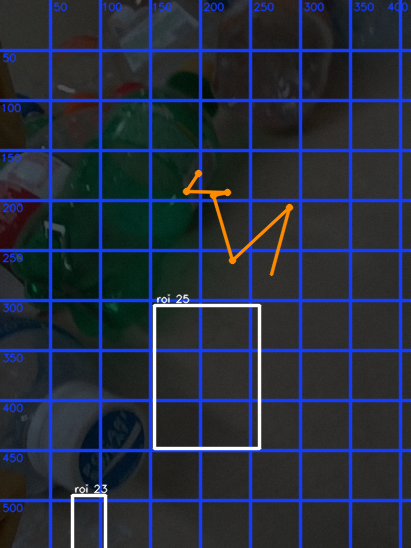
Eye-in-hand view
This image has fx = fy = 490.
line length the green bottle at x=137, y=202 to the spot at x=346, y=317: 9 cm
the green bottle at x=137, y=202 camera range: 20 cm
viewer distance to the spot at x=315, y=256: 19 cm
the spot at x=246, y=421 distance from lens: 16 cm
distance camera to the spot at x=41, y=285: 19 cm
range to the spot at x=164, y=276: 23 cm
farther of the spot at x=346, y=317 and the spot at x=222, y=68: the spot at x=222, y=68
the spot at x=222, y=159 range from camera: 28 cm
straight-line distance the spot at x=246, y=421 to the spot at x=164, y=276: 10 cm
